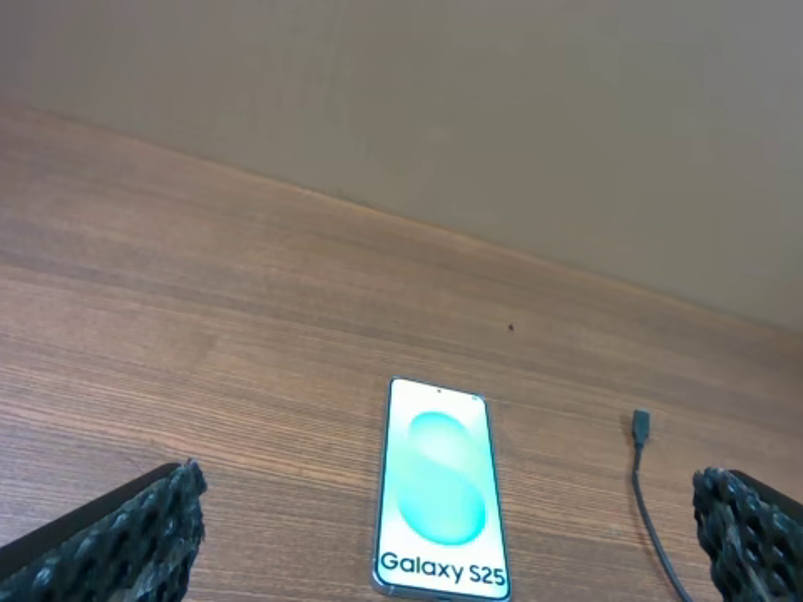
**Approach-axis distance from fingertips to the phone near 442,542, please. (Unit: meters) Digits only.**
0.122

